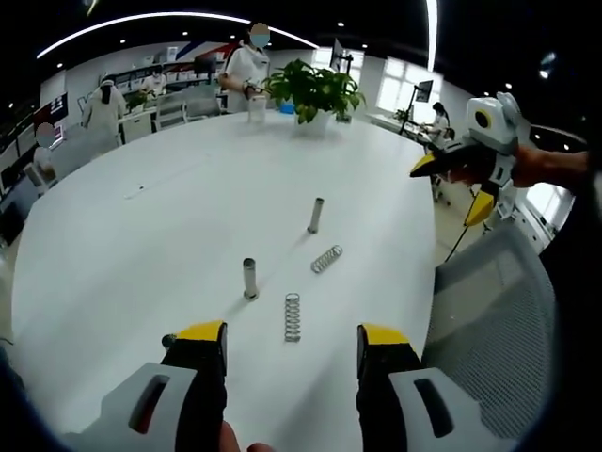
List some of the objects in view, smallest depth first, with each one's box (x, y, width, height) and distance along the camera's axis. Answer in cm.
metal cylinder: [162, 334, 15, 16], 10.8 cm
metal spring: [284, 293, 17, 49], 18.5 cm
metal cylinder: [243, 258, 16, 42], 20.0 cm
metal spring: [310, 245, 33, 29], 25.6 cm
metal cylinder: [308, 198, 17, 36], 30.0 cm
green potted plant: [264, 59, 101, 76], 58.6 cm
black computer monitor: [416, 80, 17, 23], 163.8 cm
gray mesh chair: [182, 85, 39, 36], 170.5 cm
gray mesh chair: [156, 92, 31, 39], 192.3 cm
green potted plant: [392, 109, 15, 13], 292.9 cm

